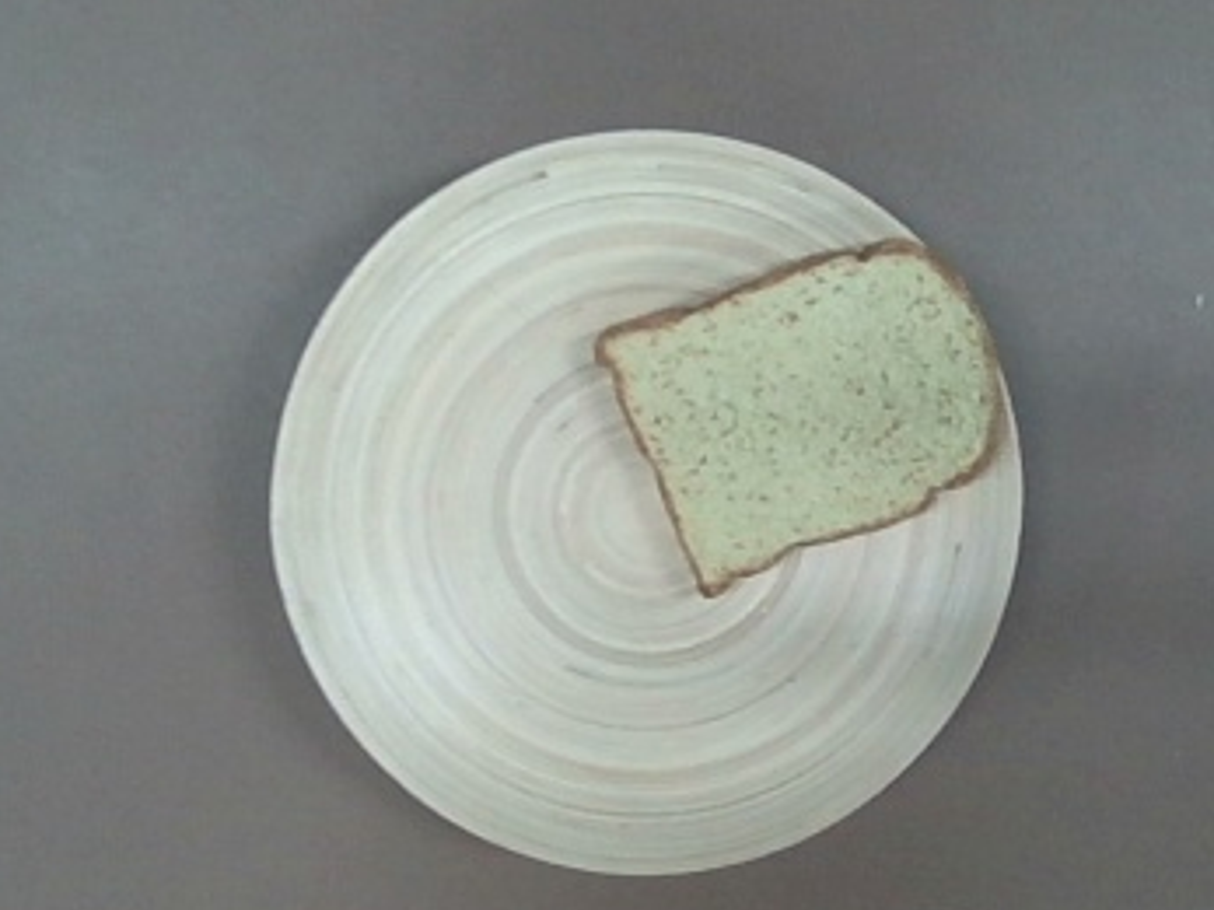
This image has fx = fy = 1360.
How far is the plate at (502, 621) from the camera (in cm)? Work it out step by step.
Actual size ~ 30.6 cm
Edges: (453, 183), (827, 824)
Apparent size = sqrt((827 - 453)**2 + (824 - 183)**2) = 742 px
Depth = focal length * actual size / apparent size = 1360 * 30.6 / 742 = 56.1 cm
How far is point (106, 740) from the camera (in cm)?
57.8
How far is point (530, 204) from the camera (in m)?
0.524
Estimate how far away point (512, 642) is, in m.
0.577
